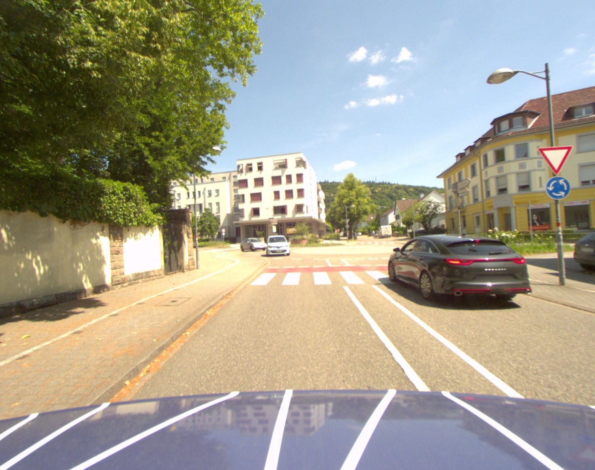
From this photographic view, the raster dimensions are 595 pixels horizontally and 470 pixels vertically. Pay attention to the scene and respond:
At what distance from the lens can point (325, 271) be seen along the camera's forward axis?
1343 cm

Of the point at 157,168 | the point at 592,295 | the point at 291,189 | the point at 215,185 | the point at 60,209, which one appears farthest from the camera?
the point at 215,185

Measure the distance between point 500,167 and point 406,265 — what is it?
3338 centimetres

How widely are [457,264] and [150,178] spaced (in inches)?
472

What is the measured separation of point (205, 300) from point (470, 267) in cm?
581

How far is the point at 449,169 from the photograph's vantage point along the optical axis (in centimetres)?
4702

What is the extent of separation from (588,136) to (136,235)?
41.0 meters

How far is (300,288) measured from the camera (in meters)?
9.35

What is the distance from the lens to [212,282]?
10.8 meters

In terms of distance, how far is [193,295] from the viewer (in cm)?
840

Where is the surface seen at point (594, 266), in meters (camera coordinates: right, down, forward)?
(9.08, 0.97, 9.62)

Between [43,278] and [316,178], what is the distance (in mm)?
70927

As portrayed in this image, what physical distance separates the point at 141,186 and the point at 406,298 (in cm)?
1055

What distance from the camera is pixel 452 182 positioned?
49493 millimetres

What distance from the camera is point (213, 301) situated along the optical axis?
23.9 feet

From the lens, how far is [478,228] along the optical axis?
40509mm

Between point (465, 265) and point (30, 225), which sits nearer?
point (465, 265)

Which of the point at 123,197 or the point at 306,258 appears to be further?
the point at 306,258

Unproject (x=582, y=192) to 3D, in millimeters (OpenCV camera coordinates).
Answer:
(27906, -4213, 30848)

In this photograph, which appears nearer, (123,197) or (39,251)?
(39,251)

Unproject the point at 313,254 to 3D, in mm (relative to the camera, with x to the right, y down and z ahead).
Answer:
(1185, 1548, 24464)

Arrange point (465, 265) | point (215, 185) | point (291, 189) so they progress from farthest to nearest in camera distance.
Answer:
point (215, 185) > point (291, 189) > point (465, 265)

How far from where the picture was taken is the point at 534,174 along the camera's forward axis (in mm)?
32025
